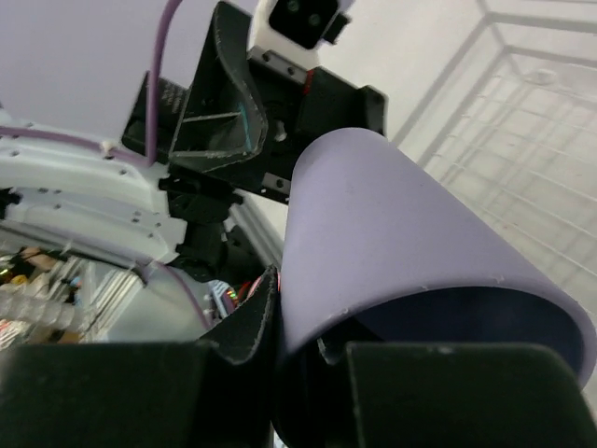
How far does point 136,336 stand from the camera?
2.604ft

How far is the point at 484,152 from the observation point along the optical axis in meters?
0.420

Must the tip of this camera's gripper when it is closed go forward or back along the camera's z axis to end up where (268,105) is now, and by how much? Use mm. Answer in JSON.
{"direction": "forward", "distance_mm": 109}

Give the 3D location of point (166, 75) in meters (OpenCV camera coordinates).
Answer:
(-0.249, -0.286, 0.692)

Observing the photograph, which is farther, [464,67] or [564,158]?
[464,67]

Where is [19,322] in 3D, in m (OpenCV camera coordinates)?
(-0.654, 0.230, 0.849)

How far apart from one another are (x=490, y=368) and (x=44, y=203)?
1.587ft

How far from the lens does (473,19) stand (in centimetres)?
50.8

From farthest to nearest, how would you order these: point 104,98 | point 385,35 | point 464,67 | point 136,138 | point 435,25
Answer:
1. point 104,98
2. point 385,35
3. point 435,25
4. point 464,67
5. point 136,138

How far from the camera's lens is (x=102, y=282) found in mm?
1030

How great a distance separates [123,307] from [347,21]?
0.850m

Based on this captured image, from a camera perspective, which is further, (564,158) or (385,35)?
(385,35)

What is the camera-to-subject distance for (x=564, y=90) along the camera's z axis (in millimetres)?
386

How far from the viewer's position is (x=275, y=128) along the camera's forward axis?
256mm

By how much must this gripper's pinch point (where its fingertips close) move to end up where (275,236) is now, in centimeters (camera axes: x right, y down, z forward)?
(-3.4, -0.1, 46.5)

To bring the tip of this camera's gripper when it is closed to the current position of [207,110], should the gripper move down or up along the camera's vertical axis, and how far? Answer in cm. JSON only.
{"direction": "up", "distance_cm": 8.8}

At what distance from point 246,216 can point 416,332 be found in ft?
1.869

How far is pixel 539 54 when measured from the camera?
42.1 cm

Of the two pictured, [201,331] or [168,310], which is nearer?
[201,331]

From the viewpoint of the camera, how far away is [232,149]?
175mm

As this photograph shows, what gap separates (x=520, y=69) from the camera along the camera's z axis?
429 mm

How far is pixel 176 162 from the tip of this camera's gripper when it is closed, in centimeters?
10.5

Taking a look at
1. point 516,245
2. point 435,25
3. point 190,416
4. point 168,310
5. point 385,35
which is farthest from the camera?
point 168,310

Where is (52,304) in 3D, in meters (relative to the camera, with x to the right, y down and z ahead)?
(-0.615, 0.201, 0.908)

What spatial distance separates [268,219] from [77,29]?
0.446 meters

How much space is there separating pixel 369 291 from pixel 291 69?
218 mm

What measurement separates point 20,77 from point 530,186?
0.766m
